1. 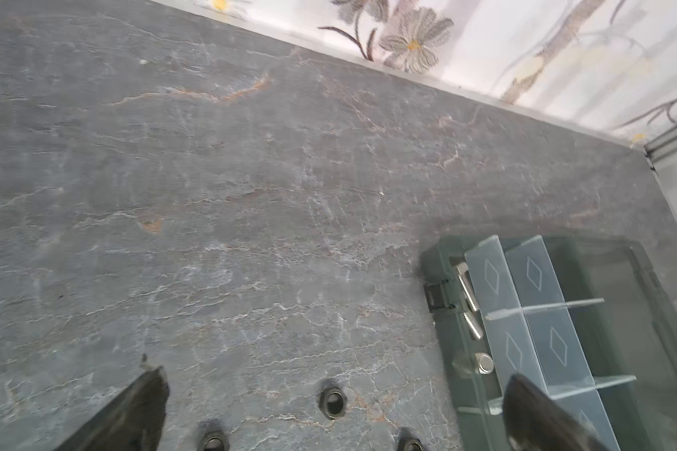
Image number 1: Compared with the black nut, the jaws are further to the right in the image.
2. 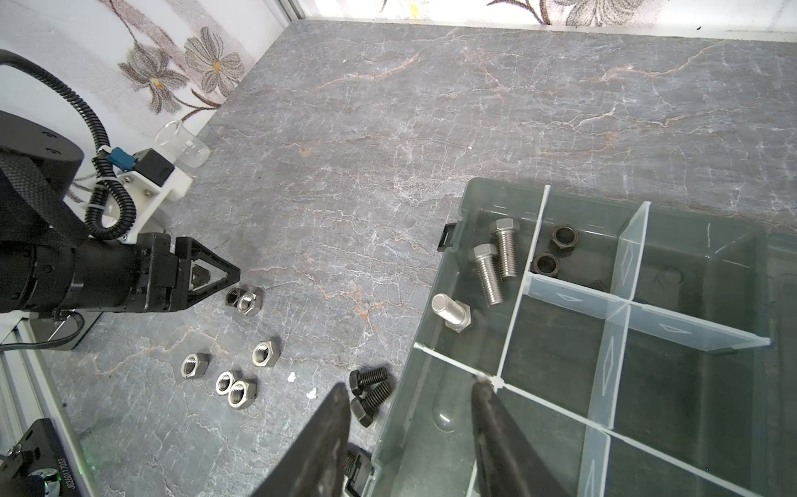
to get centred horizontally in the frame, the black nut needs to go left.
